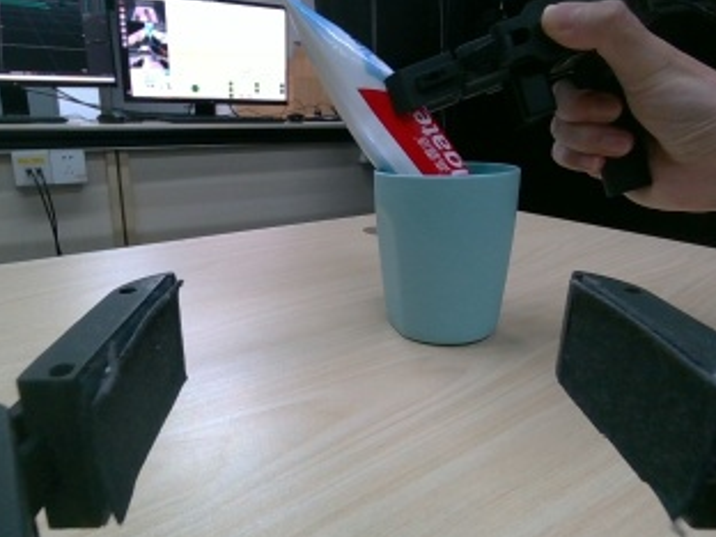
From where the picture was taken, the cup located at column 446, row 251 is about 27.9 centimeters away.
Weighing the spot at pixel column 136, row 189 against the spot at pixel column 14, row 198 for camera distance, the nearer is the spot at pixel column 14, row 198.
The scene depth at the spot at pixel column 551, row 363 is 29.0 centimeters.
The camera is separated from the spot at pixel column 230, row 427 by 22.0 centimeters.
The spot at pixel column 150, row 368 lies at a distance from the cup located at column 446, row 251 of about 21.3 centimeters.
